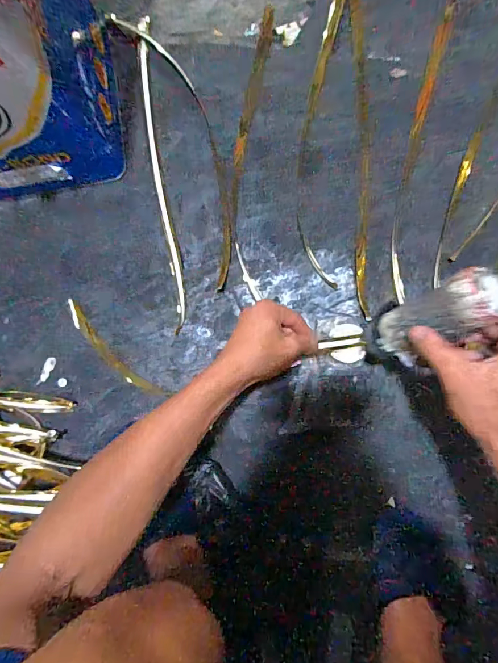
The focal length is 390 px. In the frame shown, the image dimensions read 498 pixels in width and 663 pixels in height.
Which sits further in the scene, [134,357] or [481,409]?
[134,357]

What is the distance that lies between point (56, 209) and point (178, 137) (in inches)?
7.86

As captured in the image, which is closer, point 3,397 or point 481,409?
point 481,409

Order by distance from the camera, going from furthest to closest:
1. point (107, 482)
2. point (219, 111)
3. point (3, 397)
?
point (219, 111)
point (3, 397)
point (107, 482)

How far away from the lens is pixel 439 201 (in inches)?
20.25

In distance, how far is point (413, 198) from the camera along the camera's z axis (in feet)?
1.703

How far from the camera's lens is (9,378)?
52.7 cm

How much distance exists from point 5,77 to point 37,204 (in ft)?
0.479

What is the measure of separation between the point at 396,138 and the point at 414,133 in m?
0.024

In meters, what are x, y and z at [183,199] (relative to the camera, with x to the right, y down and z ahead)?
(-0.092, -0.187, 0.549)

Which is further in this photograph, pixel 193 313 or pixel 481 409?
pixel 193 313

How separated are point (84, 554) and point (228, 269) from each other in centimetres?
36.1

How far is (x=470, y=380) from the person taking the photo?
331 mm

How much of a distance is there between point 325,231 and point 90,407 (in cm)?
40.0

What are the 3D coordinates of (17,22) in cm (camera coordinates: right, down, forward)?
(-27.5, -36.9, 46.2)

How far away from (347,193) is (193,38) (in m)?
0.333

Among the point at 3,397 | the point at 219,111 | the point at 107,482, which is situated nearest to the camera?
the point at 107,482

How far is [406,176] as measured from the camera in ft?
1.715

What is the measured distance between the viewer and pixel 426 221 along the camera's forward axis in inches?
20.34

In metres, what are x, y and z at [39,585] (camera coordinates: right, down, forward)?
(-0.143, 0.174, 0.265)

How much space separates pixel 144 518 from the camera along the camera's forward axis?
12.98 inches

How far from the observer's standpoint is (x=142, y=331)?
20.96 inches

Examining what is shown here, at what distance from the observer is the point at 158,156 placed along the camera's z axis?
0.551 meters
